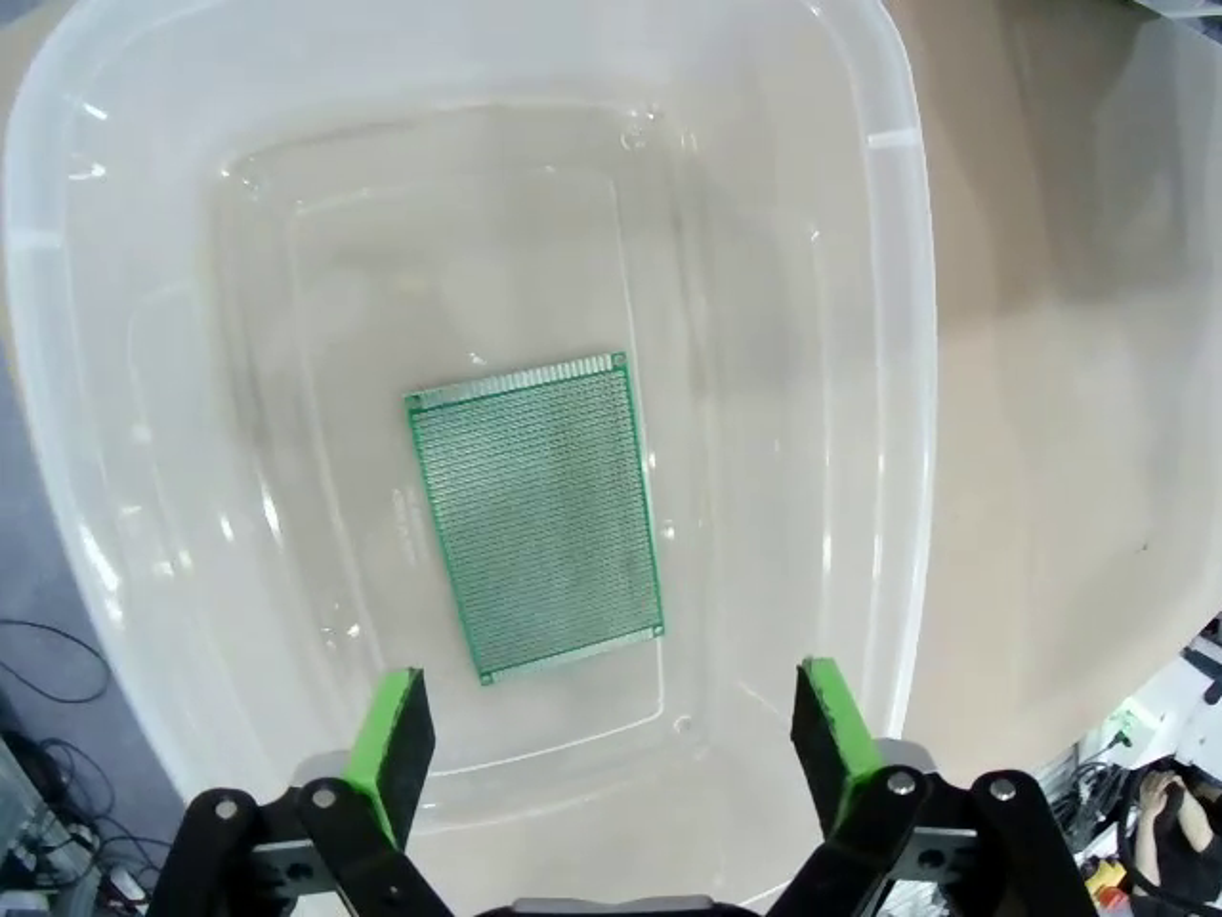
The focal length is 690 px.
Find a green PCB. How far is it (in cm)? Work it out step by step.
Pixel: (527, 453)
Opposite edges: (439, 540), (646, 498)
Span in pixels = sqrt((646 - 439)**2 + (540 - 498)**2) = 211 px
Physical span ~ 8.0 cm
Depth = focal length * physical span / span in pixels = 690 * 8.0 / 211 = 26.2 cm
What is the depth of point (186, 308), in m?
0.19
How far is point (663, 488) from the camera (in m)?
0.27
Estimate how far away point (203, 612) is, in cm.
22.0
